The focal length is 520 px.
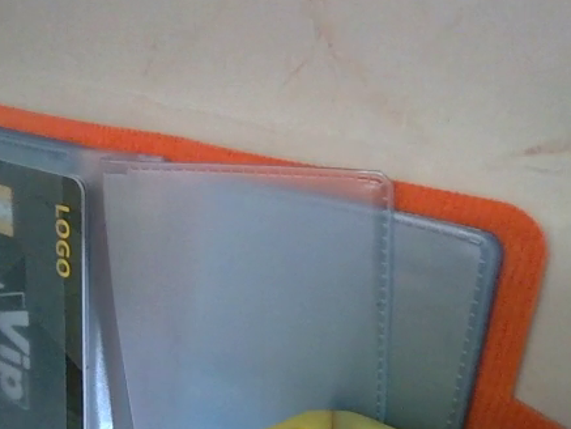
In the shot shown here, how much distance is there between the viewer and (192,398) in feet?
0.338

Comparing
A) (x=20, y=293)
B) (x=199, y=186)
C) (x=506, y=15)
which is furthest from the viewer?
(x=20, y=293)

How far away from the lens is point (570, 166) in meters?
0.069

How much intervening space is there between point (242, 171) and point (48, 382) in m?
0.069

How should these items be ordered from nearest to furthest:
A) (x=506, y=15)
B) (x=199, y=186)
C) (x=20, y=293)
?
(x=506, y=15)
(x=199, y=186)
(x=20, y=293)

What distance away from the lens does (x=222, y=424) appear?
10.1 cm

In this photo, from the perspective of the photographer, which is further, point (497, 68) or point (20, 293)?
point (20, 293)

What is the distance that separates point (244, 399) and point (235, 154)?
0.153 ft

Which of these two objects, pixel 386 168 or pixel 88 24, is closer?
pixel 386 168

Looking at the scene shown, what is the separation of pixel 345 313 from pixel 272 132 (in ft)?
0.113

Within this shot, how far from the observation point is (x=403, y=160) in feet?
0.267

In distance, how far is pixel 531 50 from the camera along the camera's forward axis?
7.0 cm

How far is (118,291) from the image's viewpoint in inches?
4.22

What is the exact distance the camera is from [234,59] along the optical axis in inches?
3.78

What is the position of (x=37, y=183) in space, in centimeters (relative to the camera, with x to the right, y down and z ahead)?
(-5.0, -0.6, 10.9)

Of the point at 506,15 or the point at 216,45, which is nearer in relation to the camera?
the point at 506,15

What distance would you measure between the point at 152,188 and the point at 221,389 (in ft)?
0.133

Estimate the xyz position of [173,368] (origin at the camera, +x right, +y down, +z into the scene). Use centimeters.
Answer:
(-2.3, 3.1, 10.4)

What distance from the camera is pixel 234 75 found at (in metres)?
0.096

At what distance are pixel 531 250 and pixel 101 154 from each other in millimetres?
81

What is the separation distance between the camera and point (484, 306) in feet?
0.246

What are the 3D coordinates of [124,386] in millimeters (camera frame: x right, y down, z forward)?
(-35, 37, 111)

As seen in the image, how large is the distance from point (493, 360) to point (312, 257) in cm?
3.3
